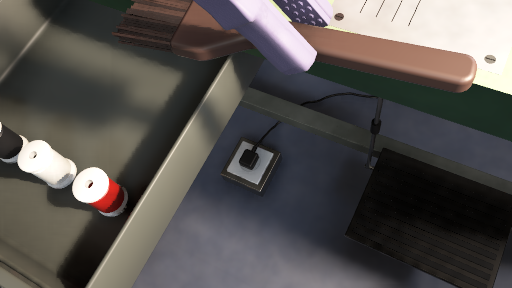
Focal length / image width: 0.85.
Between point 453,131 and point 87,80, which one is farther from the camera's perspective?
point 453,131

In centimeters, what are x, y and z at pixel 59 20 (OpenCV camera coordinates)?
(-21.4, -13.4, 47.4)

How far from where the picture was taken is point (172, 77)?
0.417 meters

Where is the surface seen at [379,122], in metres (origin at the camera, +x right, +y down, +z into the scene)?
(0.200, -0.035, 0.705)

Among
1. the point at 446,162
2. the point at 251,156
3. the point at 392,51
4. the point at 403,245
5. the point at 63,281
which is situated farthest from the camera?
the point at 251,156

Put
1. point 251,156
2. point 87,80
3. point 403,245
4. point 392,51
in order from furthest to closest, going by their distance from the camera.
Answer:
point 251,156
point 403,245
point 87,80
point 392,51

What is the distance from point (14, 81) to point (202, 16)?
31.7cm

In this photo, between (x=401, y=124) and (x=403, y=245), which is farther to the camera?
(x=401, y=124)

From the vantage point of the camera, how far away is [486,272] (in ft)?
2.475

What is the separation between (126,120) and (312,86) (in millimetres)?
792

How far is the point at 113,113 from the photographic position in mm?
410

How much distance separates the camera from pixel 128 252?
1.026 ft

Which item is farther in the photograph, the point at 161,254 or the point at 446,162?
the point at 161,254

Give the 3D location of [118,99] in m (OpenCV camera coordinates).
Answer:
(-0.131, -0.042, 0.416)

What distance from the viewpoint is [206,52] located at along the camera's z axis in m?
0.213

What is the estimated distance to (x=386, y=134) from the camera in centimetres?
104.9

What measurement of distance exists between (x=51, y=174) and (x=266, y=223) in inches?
27.05

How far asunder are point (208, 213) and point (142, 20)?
0.842 m

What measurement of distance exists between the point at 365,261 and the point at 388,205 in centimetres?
17.0

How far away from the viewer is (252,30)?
0.183 metres

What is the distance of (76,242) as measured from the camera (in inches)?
14.19

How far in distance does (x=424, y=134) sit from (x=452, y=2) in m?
0.825

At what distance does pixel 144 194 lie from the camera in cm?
30.7
